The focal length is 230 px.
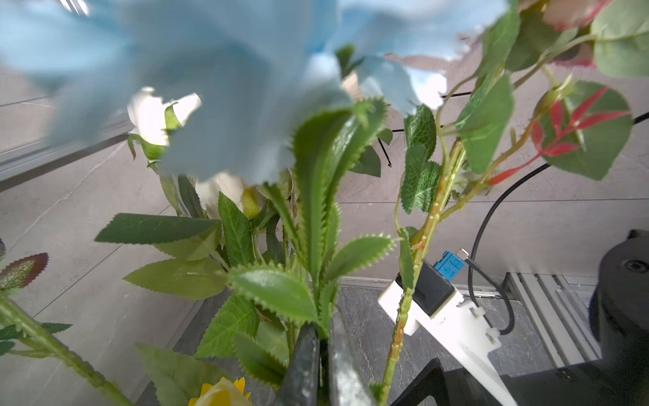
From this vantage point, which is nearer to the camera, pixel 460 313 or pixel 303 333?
pixel 303 333

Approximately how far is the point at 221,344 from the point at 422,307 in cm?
12.9

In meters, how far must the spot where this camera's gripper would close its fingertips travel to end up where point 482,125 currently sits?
0.107

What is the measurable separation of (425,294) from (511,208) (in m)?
0.371

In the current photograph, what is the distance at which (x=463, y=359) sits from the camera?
143 mm

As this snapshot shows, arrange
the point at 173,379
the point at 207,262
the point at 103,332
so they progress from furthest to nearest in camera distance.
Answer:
the point at 103,332, the point at 173,379, the point at 207,262

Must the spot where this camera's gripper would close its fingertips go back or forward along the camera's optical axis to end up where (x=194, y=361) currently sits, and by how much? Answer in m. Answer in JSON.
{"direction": "forward", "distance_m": 0.083}

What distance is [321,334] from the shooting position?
0.256 feet

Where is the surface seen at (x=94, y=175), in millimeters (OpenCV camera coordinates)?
(-426, -32, 419)

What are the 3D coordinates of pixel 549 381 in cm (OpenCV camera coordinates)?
(13.5, 10.5, 13.6)

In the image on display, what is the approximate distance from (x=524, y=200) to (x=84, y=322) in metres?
0.794

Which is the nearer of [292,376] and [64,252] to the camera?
[292,376]

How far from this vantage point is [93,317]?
40.6 cm

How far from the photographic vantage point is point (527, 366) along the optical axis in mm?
358

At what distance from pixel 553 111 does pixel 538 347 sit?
457mm

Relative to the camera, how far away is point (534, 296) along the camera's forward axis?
0.434m

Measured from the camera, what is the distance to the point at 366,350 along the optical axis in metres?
0.423

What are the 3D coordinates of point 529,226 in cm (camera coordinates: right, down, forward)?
(38.0, 5.6, 42.0)

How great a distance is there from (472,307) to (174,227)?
0.197 metres

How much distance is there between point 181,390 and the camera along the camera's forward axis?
17.5cm

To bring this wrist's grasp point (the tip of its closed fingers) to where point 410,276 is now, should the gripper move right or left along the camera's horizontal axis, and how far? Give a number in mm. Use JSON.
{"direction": "right", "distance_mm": 50}

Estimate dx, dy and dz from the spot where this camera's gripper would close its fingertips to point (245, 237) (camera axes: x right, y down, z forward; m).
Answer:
(-0.055, -0.022, 0.065)

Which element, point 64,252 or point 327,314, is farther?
point 64,252

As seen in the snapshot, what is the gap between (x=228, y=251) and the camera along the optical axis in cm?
15.3

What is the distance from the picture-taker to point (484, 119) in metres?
0.101

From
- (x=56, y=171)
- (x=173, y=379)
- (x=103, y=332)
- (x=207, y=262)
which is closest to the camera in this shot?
(x=207, y=262)

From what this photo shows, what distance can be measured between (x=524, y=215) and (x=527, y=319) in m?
0.177
